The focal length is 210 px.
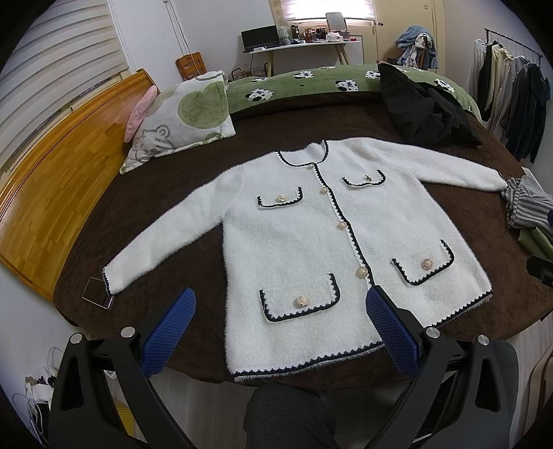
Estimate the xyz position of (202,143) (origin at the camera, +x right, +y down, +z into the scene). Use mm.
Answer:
(-324, -369, 830)

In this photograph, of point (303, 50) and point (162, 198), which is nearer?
point (162, 198)

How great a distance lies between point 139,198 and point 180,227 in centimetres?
33.4

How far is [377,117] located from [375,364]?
2.809ft

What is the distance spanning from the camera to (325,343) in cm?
27.6

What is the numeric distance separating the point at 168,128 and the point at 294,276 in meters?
0.876

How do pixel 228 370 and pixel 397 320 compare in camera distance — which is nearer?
pixel 397 320

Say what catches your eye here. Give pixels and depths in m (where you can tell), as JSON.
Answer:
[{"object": "clothes rack", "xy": [511, 96]}, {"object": "white fuzzy cardigan", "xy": [311, 235], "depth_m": 0.416}, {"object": "dark brown bedspread", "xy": [166, 193], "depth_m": 0.650}, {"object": "black garment", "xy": [425, 110], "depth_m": 0.513}, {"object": "phone", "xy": [98, 293]}]

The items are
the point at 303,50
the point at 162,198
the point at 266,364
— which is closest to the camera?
the point at 266,364

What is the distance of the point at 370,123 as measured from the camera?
2.272ft

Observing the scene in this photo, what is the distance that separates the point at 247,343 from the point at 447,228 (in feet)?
1.473

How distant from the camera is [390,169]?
494 millimetres

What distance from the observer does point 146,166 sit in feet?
2.747

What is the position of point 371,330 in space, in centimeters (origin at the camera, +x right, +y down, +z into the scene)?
(14.4, 15.4, 27.4)

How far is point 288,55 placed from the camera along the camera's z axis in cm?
162.5

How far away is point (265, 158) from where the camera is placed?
0.624 meters

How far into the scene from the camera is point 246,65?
1798 mm

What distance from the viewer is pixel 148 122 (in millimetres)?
806
